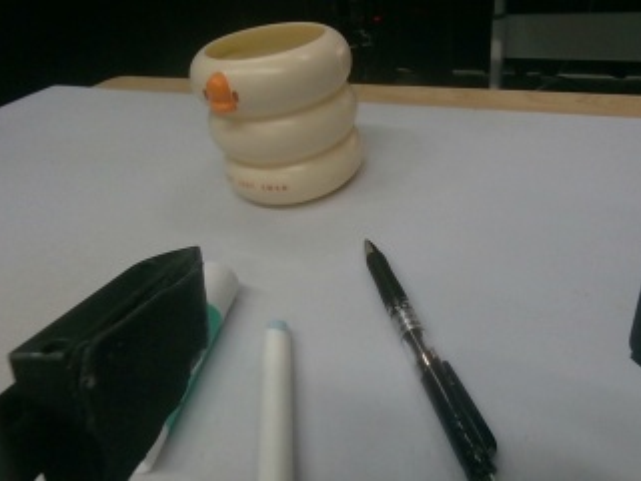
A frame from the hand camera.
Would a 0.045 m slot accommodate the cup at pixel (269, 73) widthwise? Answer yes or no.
No
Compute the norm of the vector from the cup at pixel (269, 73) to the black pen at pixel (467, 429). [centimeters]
21 cm
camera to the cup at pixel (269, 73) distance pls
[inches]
10 in
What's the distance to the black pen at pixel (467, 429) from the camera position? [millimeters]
159 mm
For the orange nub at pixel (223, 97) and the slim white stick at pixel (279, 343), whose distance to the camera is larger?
The orange nub
